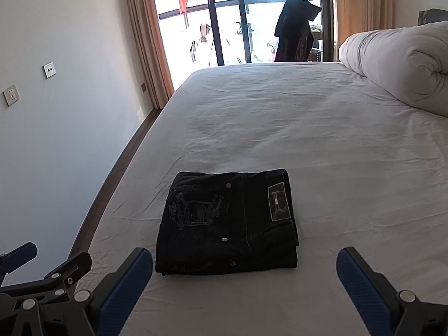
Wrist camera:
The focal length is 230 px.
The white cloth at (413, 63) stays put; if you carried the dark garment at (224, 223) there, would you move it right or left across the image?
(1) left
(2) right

2

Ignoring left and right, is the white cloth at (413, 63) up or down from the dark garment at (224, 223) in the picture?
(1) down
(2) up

2

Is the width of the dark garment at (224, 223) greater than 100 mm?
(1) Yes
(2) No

1

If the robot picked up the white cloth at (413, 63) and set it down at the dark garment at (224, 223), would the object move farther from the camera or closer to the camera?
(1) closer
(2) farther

1

